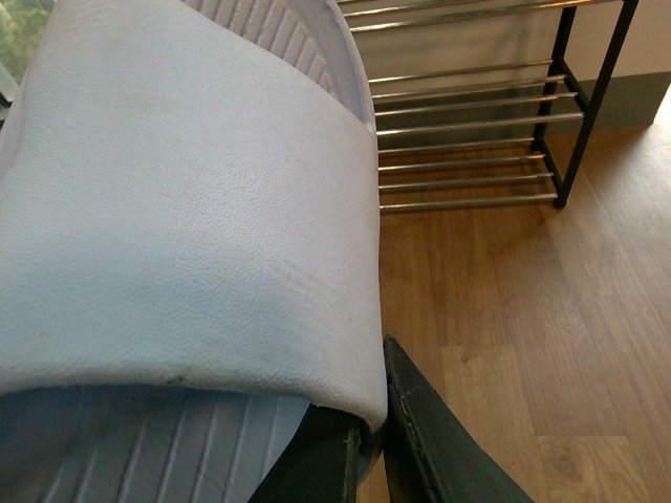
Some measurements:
Point column 289, row 96 is how far from point column 634, row 486, in inches? Leave out the unit. 23.4
Less than 4 inches between the lens and point column 289, row 96? True or false? True
How far from the camera would you say point column 651, row 309 is, in inches? Leave out the unit. 23.4
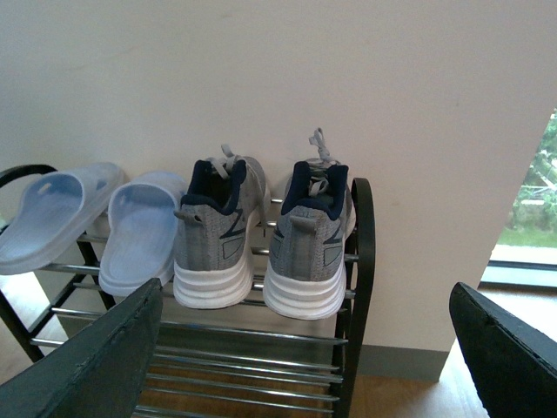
Point column 379, row 392 is how far from point column 130, row 380, in inches? Leave out the unit. 33.9
Less than 50 inches between the lens and point column 404, row 203? True or false? True
How far from the camera would you say point column 406, row 105 is, in inches? Leave out the unit. 19.3
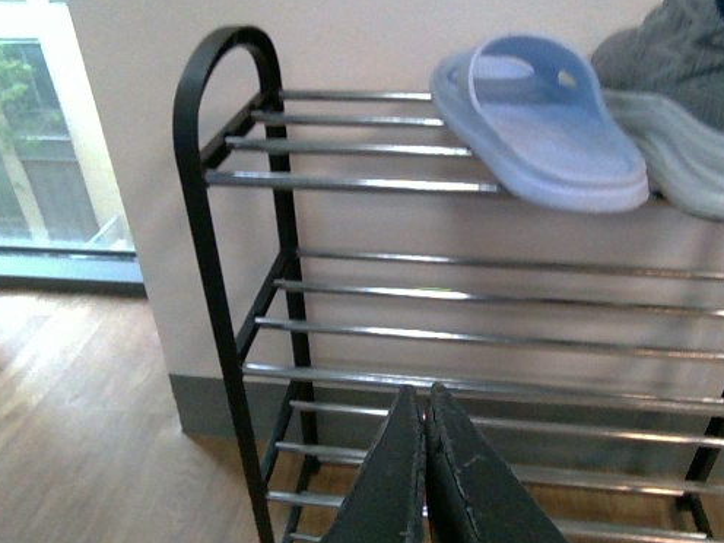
Point column 645, row 156 is how far from point column 110, row 386, in inches? Leave out the unit. 35.9
Less than 30 inches between the lens and point column 645, row 156? True or false? True
How far from the camera would you say point column 502, row 15 is, in inches? Leave out the unit. 19.5
